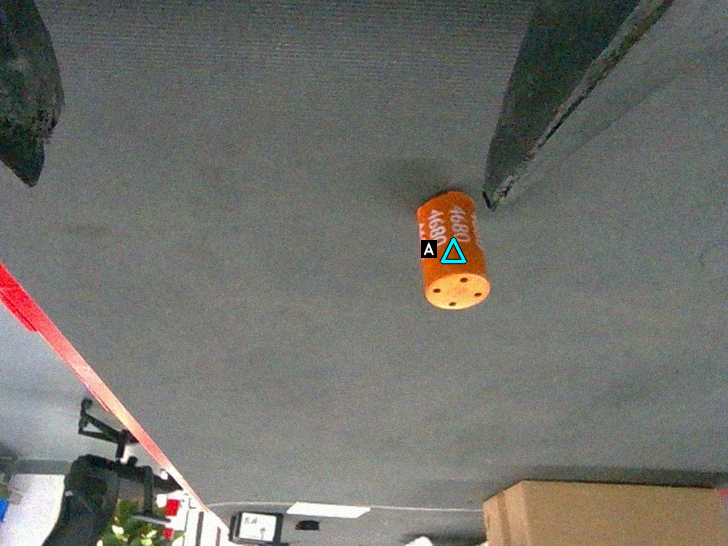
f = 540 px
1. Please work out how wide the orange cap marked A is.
around 43 millimeters
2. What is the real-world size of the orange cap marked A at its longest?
around 87 millimeters
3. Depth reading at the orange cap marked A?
around 377 millimeters
